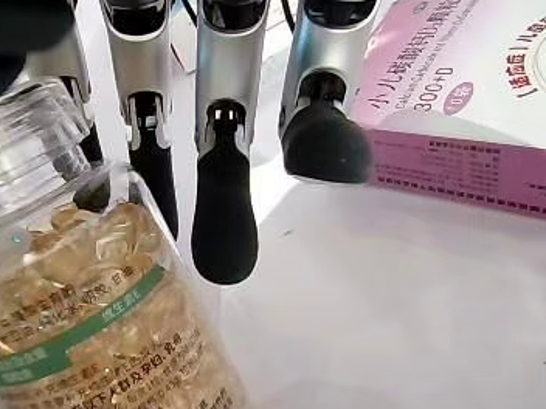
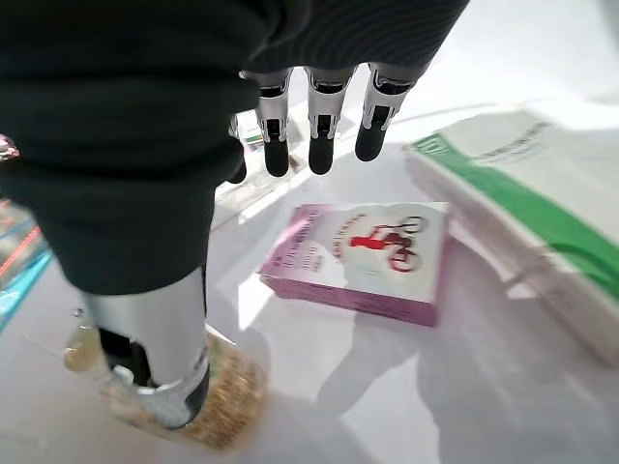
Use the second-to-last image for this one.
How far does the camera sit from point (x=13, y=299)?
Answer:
7.9 centimetres.
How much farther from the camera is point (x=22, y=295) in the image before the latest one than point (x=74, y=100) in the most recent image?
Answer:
3.7 centimetres.
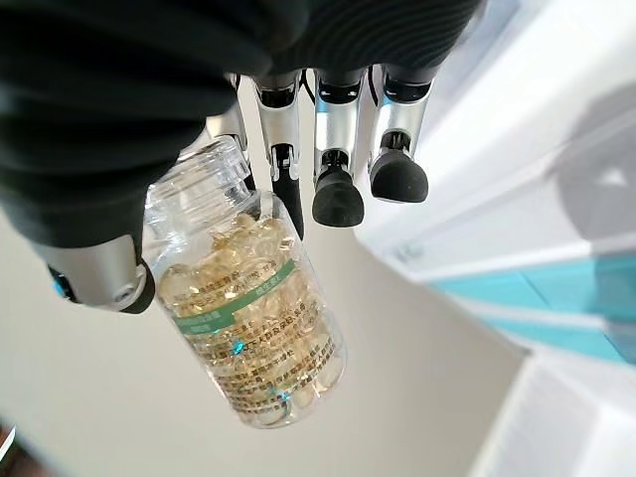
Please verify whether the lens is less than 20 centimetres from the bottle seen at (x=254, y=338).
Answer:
Yes.
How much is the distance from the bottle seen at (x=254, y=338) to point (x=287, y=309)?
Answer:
1.3 centimetres.
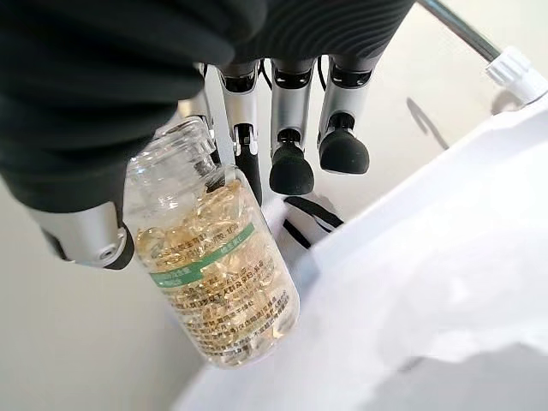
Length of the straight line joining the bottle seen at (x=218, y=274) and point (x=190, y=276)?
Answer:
0.9 centimetres.
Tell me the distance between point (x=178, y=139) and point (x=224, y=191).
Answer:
2.1 centimetres.
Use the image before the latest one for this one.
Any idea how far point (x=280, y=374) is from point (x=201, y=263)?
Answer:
4.3 centimetres.
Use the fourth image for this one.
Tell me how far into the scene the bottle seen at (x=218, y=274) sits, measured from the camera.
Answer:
8.7 centimetres.
